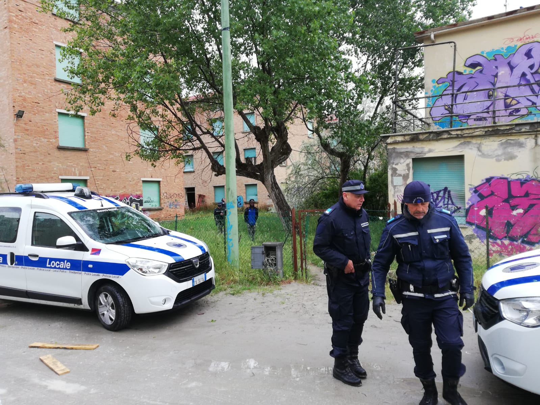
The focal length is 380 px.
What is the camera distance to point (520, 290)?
269 cm

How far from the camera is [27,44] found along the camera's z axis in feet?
49.0

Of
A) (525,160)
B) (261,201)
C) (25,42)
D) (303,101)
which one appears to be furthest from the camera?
(261,201)

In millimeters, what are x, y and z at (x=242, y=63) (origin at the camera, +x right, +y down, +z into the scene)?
(-740, -3722, 10109)

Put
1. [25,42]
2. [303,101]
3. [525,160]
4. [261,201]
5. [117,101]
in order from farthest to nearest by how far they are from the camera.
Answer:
[261,201] > [25,42] > [117,101] > [303,101] > [525,160]

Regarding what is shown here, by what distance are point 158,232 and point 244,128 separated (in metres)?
22.7

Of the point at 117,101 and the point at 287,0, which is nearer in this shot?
the point at 287,0

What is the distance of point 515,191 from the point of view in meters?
9.00

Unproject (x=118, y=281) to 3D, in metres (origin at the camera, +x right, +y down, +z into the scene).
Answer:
(-1.91, 0.99, 4.76)

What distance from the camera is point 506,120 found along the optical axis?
1066cm

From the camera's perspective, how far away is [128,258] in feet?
15.7

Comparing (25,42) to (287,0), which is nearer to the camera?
(287,0)

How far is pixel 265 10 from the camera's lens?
9922 mm

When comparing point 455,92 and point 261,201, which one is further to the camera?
point 261,201

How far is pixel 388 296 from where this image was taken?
6043 millimetres

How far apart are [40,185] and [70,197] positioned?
0.55m

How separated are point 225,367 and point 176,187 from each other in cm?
1867

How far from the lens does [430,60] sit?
468 inches

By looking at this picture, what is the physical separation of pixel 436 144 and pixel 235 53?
601cm

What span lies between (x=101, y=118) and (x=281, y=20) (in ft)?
37.5

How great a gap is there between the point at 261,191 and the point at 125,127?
11749 millimetres

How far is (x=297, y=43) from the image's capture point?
983 cm

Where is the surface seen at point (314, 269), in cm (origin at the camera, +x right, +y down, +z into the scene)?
(100, 152, 855)
